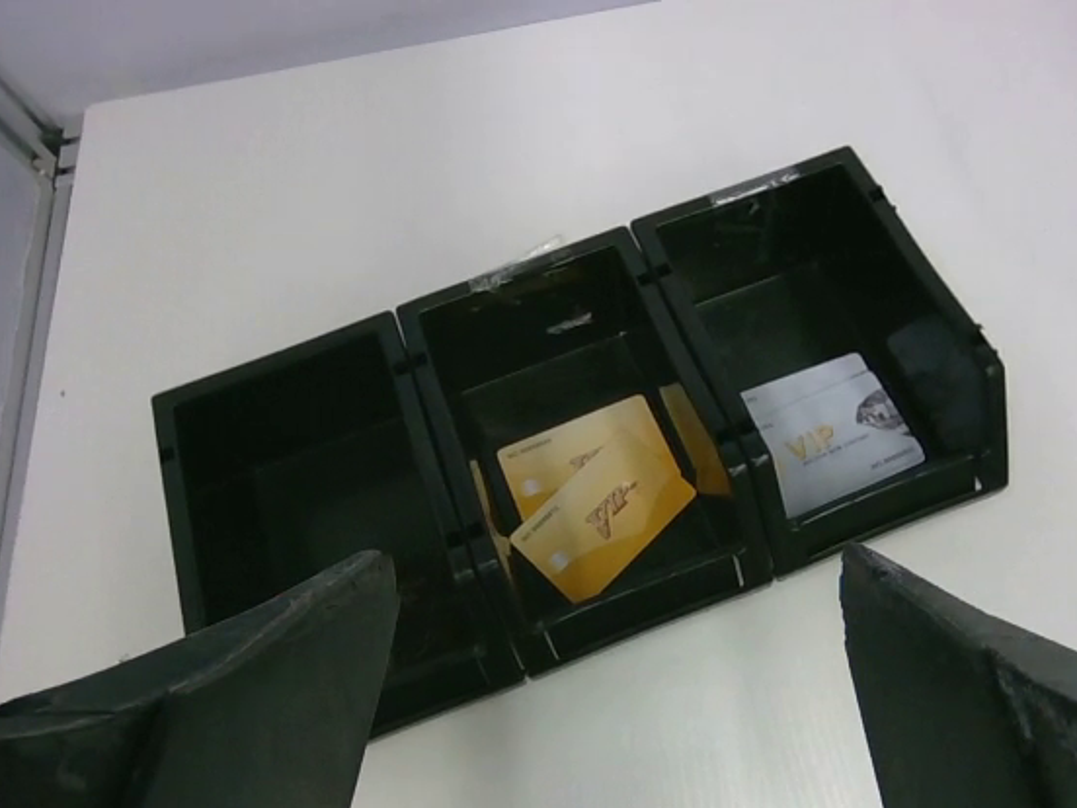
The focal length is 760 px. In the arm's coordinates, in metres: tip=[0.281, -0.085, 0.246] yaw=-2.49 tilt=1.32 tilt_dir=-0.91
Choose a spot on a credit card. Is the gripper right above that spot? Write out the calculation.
Credit card: pixel (839, 440)
Going straight down, the gripper lands at: (652, 725)
Offset right in the image ≈ 0.101 m
Offset up in the image ≈ 0.139 m
Image right, in the arm's axes = (cos(yaw), sin(yaw)) = (cos(-2.49), sin(-2.49)) = (-0.795, -0.606)
Image up, in the arm's axes = (-sin(yaw), cos(yaw)) = (0.606, -0.795)
Move = offset right × image right + offset up × image up = 0.101 × (-0.795, -0.606) + 0.139 × (0.606, -0.795) = (0.004, -0.172) m
Target = tip + move = (0.281, -0.085) + (0.004, -0.172) = (0.285, -0.257) m
Length of the move = √(0.004² + (-0.172)²) = 0.172 m
Lined up (within 0.02 m)? 0.172 ≥ 0.02, so no
